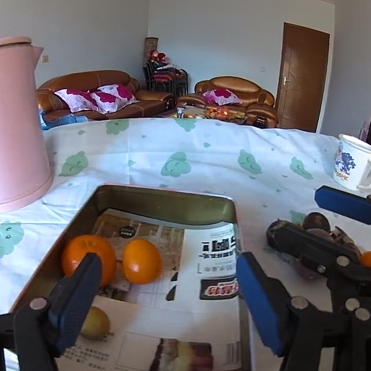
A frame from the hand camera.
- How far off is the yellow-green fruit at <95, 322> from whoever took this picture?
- 13.1 centimetres from the camera.
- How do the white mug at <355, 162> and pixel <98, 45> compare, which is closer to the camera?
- The white mug at <355, 162> is closest.
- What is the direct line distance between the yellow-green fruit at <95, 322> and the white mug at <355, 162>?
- roughly 49.6 centimetres
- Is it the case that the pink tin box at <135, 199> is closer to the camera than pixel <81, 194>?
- Yep
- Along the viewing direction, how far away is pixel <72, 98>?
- Close to 210.8 centimetres.
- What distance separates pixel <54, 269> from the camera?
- Roughly 15.3 centimetres.
